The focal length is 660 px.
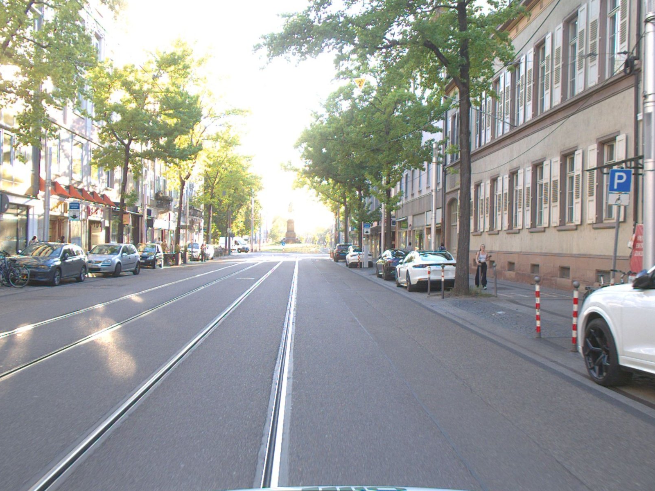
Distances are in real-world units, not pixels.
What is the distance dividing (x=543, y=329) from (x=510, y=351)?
113 inches

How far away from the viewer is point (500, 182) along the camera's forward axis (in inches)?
1205

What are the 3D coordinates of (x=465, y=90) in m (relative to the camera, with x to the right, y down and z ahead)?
(4.28, -4.62, 20.61)

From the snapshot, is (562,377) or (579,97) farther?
(579,97)

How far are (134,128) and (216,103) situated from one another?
738 inches

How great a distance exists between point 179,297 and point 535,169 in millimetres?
15445

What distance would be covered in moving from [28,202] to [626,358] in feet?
102

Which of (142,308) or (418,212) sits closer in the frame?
(142,308)

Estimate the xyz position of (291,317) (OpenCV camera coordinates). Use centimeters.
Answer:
(-76, 146, 1408)

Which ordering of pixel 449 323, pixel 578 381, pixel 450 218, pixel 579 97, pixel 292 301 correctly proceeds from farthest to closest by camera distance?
pixel 450 218 → pixel 579 97 → pixel 292 301 → pixel 449 323 → pixel 578 381

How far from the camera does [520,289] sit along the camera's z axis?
23.0m

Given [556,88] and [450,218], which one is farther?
[450,218]

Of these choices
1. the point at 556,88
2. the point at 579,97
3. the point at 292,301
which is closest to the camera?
the point at 292,301

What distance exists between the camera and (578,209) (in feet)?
72.0

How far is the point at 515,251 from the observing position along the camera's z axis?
1111 inches

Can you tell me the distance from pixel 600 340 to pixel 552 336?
3793mm

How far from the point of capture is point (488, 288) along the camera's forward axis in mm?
23519

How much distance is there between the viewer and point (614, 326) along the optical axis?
770 cm

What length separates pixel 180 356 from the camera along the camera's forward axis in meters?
8.83

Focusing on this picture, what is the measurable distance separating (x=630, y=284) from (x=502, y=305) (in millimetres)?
9810

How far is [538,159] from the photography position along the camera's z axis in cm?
2577

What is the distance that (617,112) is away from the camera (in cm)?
1947

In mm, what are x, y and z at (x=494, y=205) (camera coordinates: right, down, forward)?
(8068, -1838, 32096)
